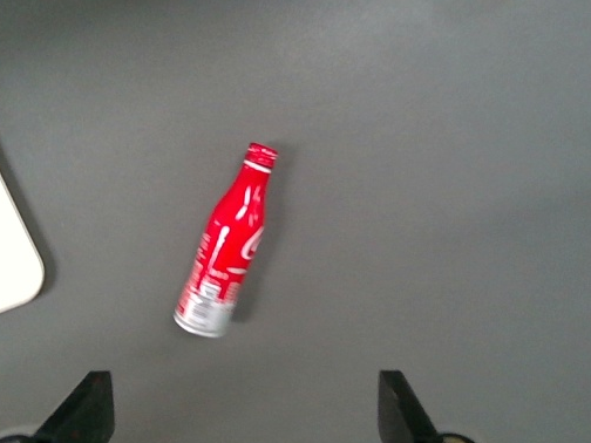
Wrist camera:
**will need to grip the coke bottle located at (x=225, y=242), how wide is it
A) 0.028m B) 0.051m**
B

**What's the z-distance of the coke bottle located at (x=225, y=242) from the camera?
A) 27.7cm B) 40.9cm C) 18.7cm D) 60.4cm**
B

